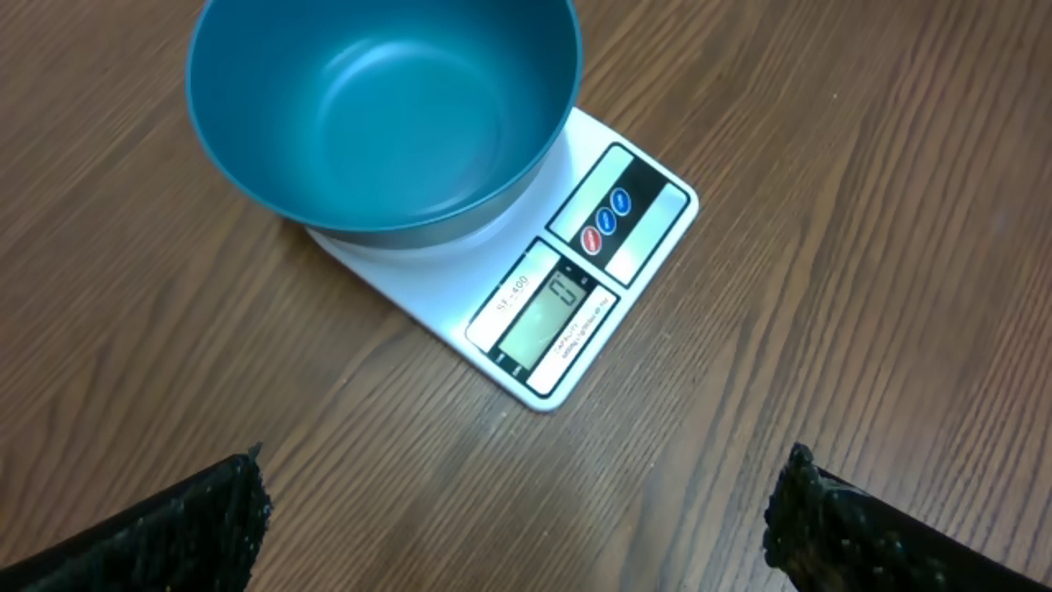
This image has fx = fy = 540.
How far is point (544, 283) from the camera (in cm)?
28.3
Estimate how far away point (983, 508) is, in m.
0.268
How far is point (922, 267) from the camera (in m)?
0.305
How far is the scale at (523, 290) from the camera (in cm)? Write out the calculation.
Actual size: about 15.2 cm
Opposite edges: (427, 328), (588, 116)
Apparent size = sqrt((588 - 427)^2 + (328 - 116)^2) = 266 px
Distance from the camera = focal length * actual size / apparent size = 540 * 15.2 / 266 = 30.9 cm
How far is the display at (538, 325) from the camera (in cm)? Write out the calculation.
Actual size: about 5.1 cm
Opposite edges: (513, 359), (571, 282)
Apparent size = sqrt((571 - 513)^2 + (359 - 282)^2) = 96 px
Distance from the camera = focal length * actual size / apparent size = 540 * 5.1 / 96 = 28.7 cm
